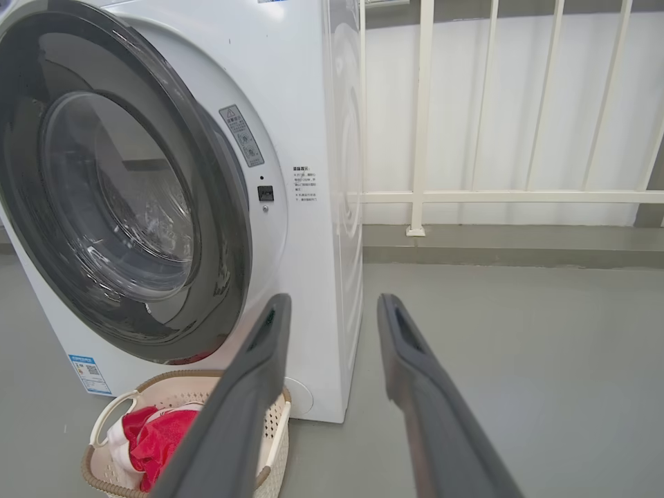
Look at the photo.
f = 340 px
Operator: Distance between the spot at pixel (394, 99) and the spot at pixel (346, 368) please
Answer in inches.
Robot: 42.6
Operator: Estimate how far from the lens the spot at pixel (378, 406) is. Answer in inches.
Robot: 28.1
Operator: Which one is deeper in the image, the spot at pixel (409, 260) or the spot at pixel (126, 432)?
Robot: spot at pixel (409, 260)
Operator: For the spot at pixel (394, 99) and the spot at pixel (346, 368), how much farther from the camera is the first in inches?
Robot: 27.0
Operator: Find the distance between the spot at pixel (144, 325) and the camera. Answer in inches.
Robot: 22.3
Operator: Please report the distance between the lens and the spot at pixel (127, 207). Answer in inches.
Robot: 23.9
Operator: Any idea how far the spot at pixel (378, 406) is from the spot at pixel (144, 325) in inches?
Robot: 19.6
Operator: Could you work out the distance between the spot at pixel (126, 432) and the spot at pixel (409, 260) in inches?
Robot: 43.4
